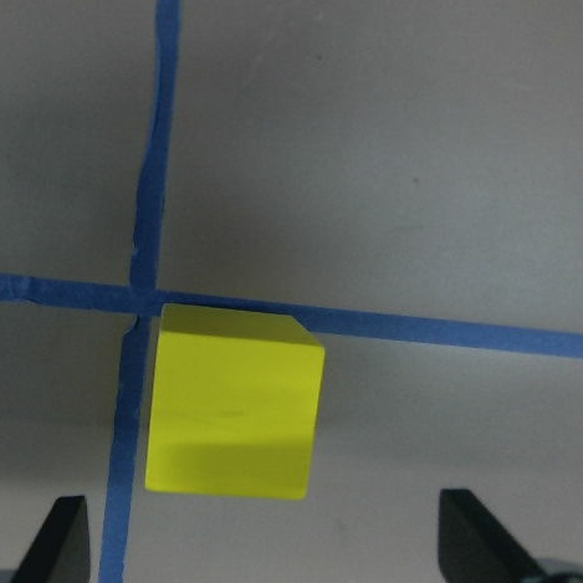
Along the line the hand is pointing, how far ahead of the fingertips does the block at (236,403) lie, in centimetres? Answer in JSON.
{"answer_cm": 1.5}
